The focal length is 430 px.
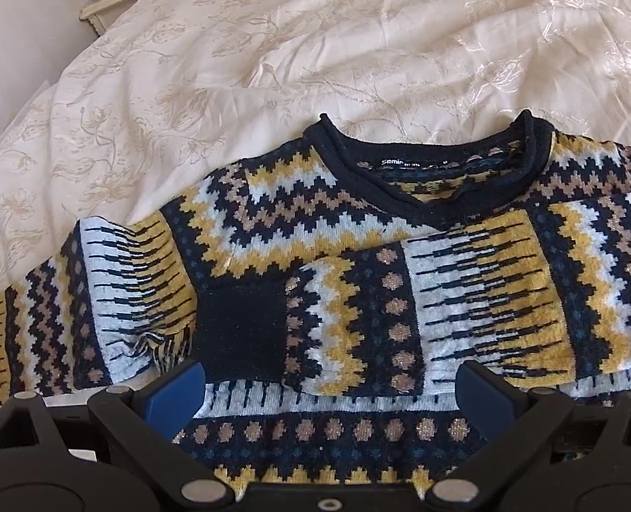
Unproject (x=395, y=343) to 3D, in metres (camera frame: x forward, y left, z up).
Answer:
(0.235, -0.045, -0.050)

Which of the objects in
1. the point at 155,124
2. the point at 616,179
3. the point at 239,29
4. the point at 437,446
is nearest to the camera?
the point at 437,446

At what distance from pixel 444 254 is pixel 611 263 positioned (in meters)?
0.111

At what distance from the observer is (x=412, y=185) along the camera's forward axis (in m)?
0.306

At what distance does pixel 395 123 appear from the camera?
0.340 m

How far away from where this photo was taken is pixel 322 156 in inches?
12.87

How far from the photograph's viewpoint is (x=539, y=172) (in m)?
0.273

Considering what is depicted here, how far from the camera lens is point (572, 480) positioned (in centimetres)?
5.1

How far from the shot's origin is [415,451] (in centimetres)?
20.2

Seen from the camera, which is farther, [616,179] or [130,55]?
[130,55]

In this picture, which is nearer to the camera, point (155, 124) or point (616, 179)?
point (616, 179)

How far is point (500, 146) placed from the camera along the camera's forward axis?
0.294 m

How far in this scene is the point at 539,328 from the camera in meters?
0.214

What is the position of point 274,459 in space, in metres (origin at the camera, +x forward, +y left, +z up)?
(0.221, 0.024, -0.115)

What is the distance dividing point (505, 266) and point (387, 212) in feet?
0.301

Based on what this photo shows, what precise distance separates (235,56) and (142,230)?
11.04 inches

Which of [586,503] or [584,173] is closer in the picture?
[586,503]

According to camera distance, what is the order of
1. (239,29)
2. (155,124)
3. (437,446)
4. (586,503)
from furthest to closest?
1. (239,29)
2. (155,124)
3. (437,446)
4. (586,503)

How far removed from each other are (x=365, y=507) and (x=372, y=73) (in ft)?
1.242

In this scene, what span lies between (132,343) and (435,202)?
0.241 metres

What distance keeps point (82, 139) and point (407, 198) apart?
43.5 centimetres

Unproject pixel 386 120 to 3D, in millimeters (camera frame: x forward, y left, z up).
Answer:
(343, -59, 114)

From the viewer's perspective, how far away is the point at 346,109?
14.15 inches
